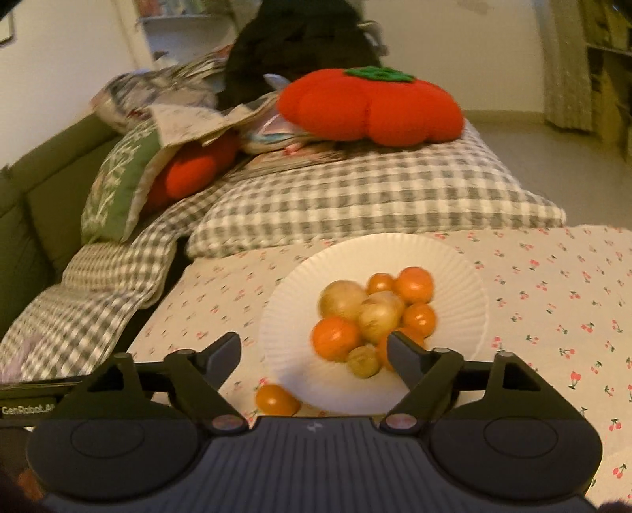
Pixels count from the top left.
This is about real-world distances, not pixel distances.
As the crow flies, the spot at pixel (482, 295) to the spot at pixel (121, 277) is 56.5 centimeters.
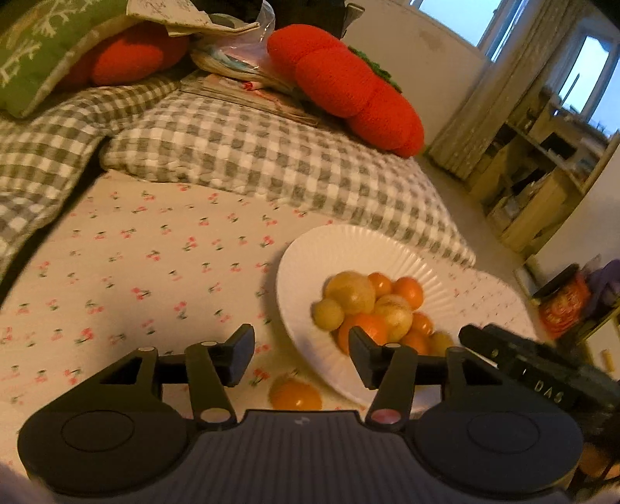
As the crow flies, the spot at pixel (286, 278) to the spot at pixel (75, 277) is 19.9 centimeters.
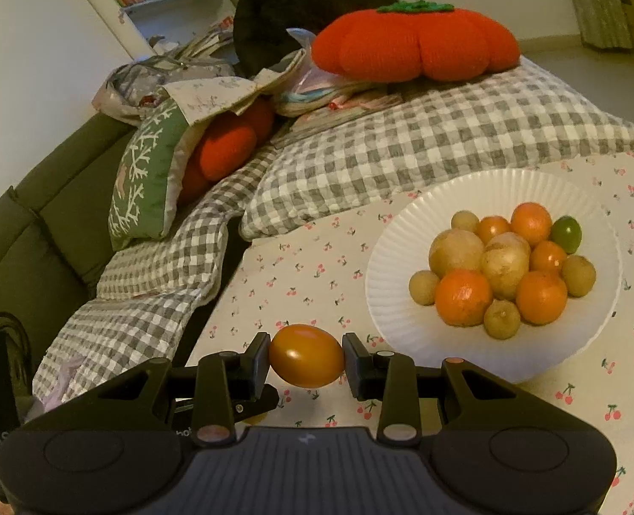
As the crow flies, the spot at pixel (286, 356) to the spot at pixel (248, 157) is 57.2 centimeters.
